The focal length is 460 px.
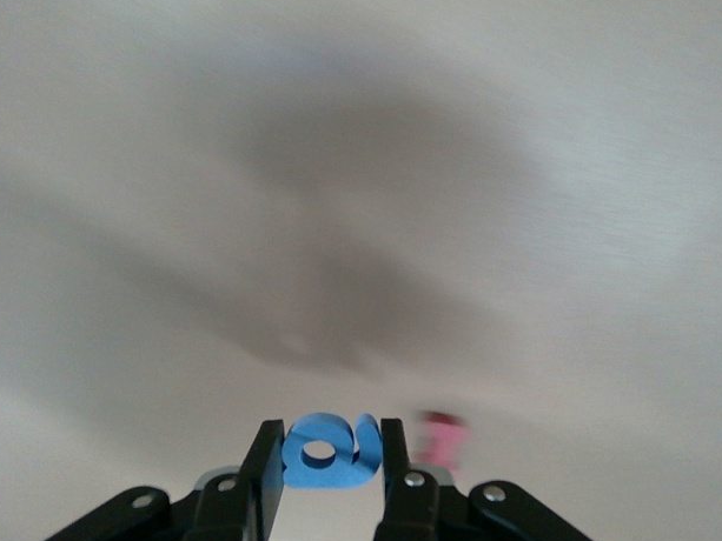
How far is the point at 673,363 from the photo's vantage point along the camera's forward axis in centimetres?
18.1

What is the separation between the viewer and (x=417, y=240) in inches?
7.35

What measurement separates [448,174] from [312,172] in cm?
5.4

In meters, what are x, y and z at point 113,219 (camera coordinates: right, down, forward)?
(-0.113, -0.024, 0.208)

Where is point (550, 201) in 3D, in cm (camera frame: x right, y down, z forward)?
(7.2, -2.6, 17.3)

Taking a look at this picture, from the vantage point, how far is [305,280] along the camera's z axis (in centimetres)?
20.0

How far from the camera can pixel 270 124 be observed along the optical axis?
0.604 ft

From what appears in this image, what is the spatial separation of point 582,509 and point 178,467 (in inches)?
7.98

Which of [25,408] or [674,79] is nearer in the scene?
[674,79]

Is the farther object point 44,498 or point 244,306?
point 44,498

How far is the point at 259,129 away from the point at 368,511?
189 millimetres

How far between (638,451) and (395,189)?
0.501 ft

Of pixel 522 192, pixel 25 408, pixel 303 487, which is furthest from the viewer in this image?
pixel 25 408

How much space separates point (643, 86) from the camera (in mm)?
157

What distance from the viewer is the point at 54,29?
0.189 metres

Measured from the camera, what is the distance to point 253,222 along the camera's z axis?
197 mm

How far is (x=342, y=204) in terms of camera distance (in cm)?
18.8

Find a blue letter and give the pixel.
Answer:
(326, 451)
